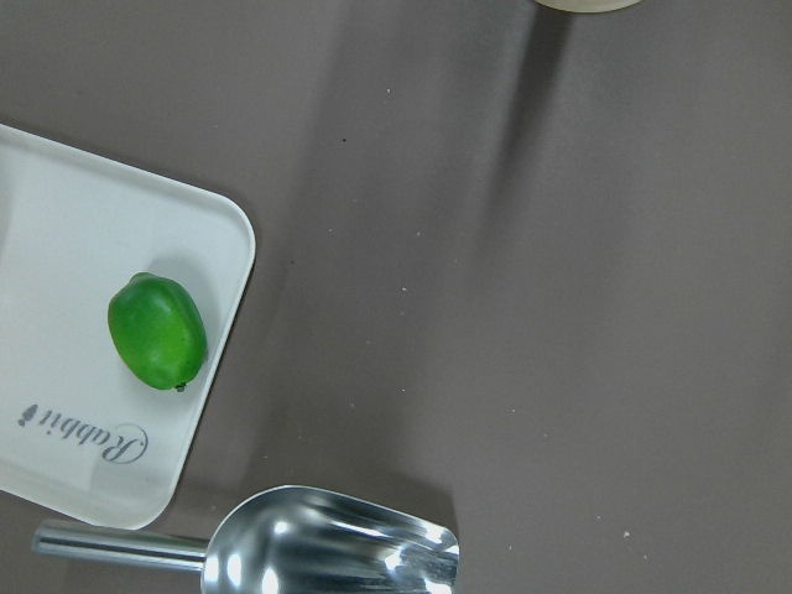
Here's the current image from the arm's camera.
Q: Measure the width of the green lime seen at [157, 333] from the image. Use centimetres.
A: 6.5 centimetres
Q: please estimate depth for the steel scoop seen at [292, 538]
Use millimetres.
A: 343 millimetres
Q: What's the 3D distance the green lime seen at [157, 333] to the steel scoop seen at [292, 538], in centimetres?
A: 14.5 centimetres
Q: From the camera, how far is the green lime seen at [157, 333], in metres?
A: 0.325 metres
